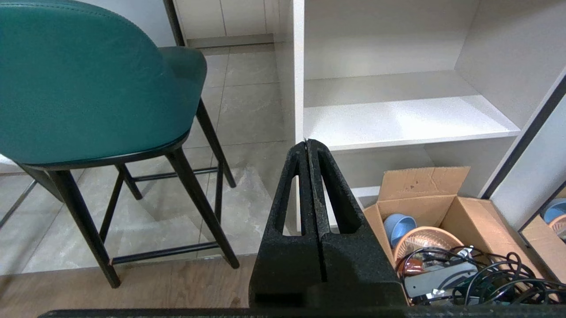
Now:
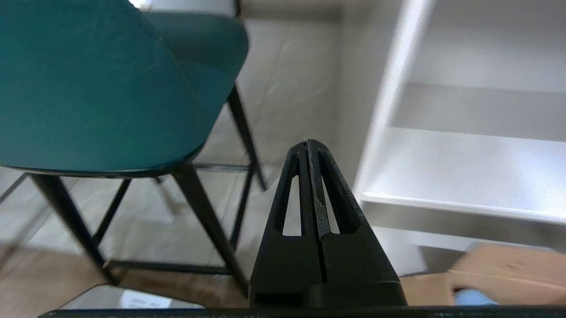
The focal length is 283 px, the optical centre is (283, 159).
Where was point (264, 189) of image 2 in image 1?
[233, 186]
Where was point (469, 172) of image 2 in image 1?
[367, 125]
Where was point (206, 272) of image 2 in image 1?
[198, 249]
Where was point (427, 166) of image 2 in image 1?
[340, 126]
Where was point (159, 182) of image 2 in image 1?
[139, 198]
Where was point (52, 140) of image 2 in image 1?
[96, 131]
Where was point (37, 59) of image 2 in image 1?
[103, 74]
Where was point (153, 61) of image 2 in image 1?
[160, 72]
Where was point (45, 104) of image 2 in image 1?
[99, 103]
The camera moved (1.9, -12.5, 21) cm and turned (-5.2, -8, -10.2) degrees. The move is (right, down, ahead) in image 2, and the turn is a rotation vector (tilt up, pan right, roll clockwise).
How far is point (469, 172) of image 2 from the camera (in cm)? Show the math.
Match in image 1: (367, 125)
Lens distortion: small
Corrected for the turn = (367, 125) rotated by (5.2, 8, 10.2) degrees = (421, 116)
Disparity in y = 116 - 172 = -56 px
Pixels from centre = 116 - 159 = -43 px
Depth = (focal length * move down - pixels from centre * move ahead) / disparity = (283 * (-12.5) - (-43) * 21) / (-56) = (-3537.5 - (-903)) / (-56) = -2634.5 / (-56) = 47.0 cm
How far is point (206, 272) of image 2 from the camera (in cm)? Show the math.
Match in image 1: (198, 249)
Lens distortion: small
Corrected for the turn = (198, 249) rotated by (5.2, 8, 10.2) degrees = (229, 207)
Disparity in y = 207 - 272 = -65 px
Pixels from centre = 207 - 159 = 48 px
Depth = (focal length * move down - pixels from centre * move ahead) / disparity = (283 * (-12.5) - 48 * 21) / (-65) = (-3537.5 - 1008) / (-65) = -4545.5 / (-65) = 69.9 cm
